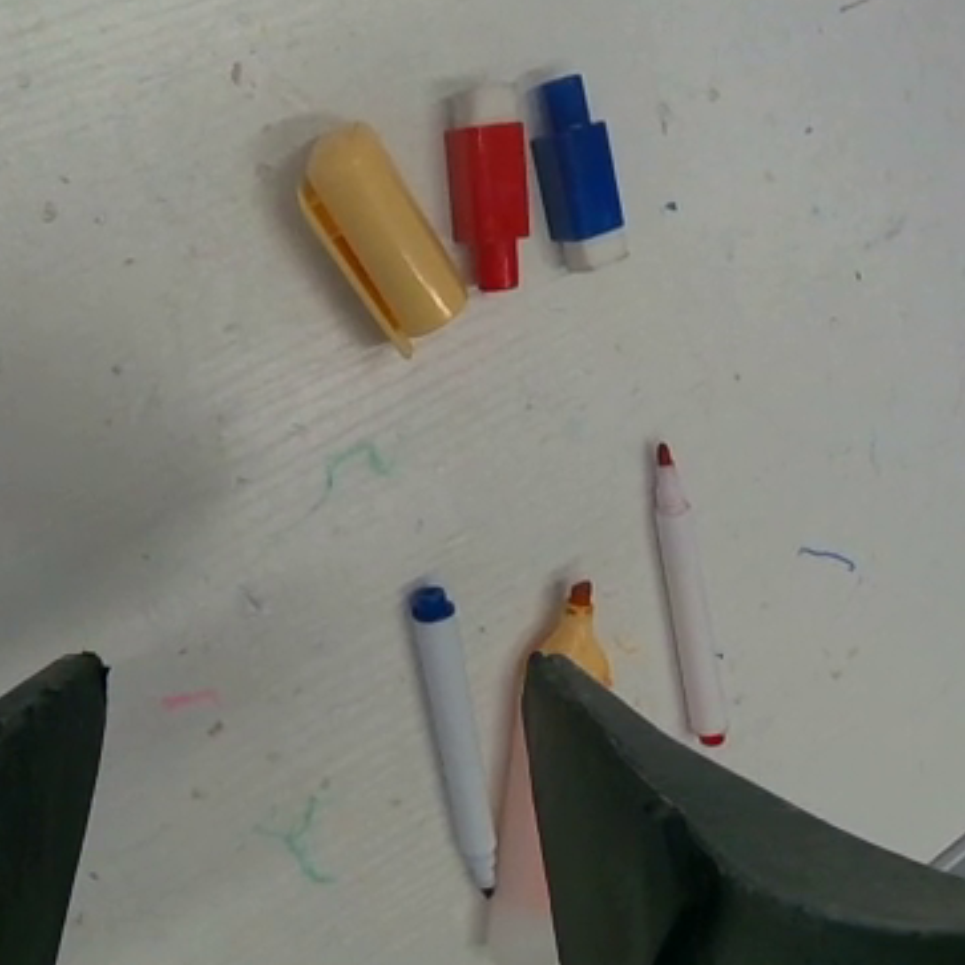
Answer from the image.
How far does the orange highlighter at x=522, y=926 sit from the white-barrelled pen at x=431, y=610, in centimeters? 9.2 cm
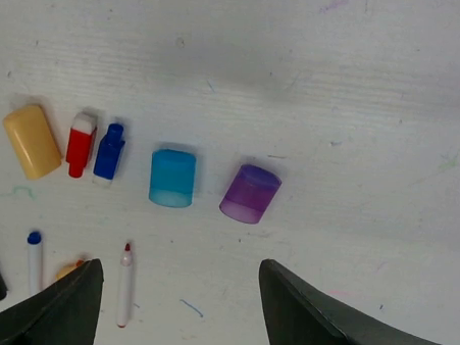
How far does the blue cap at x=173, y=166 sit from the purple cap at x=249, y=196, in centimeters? 4.6 cm
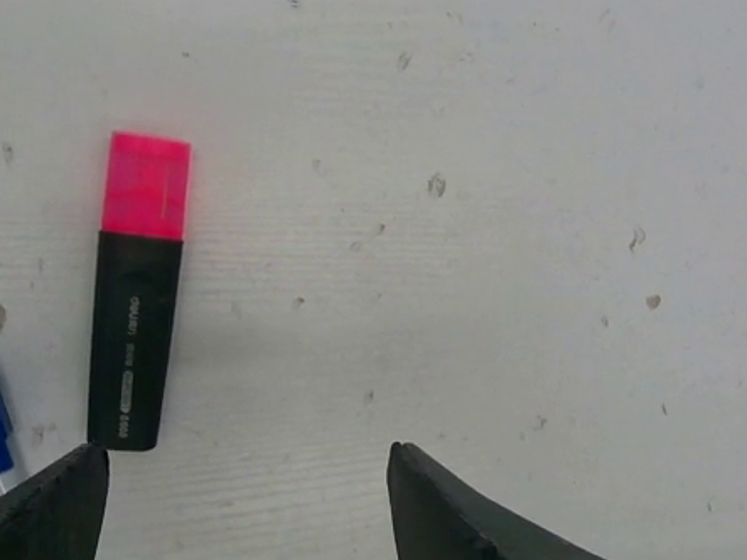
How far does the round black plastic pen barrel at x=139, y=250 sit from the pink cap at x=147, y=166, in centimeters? 2.7 cm
